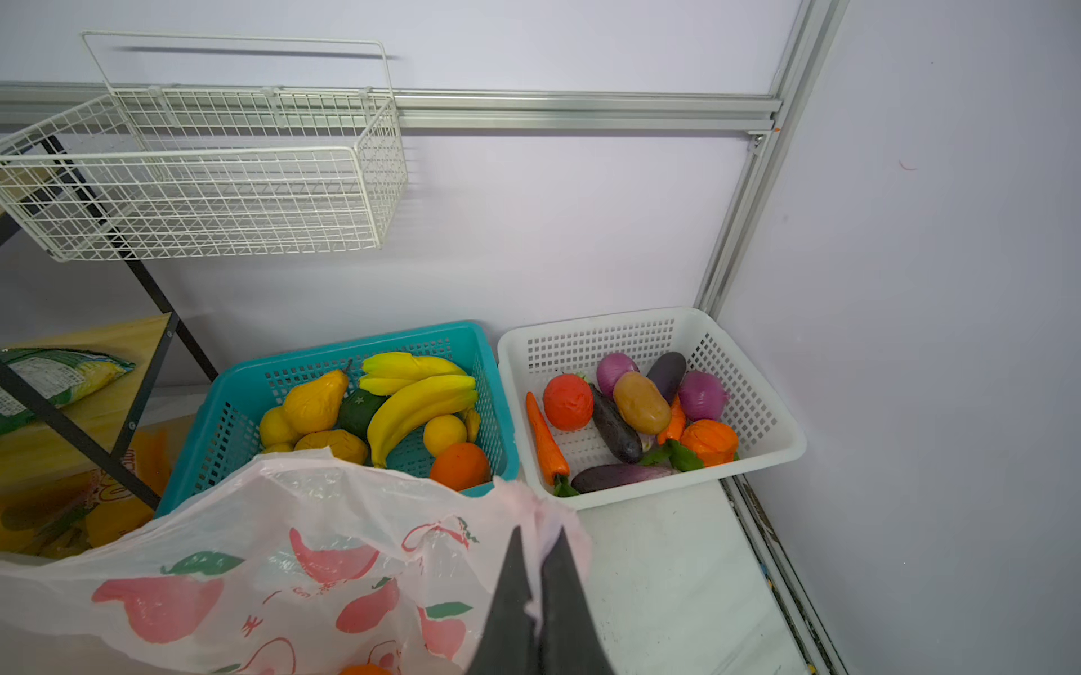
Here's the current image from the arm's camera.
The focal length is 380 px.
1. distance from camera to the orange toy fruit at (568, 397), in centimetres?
52.3 cm.
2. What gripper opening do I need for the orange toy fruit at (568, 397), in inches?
2.7 in.
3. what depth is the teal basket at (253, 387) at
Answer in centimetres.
51.4 cm.
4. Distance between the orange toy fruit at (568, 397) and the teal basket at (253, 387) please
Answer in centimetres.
42.7 cm.
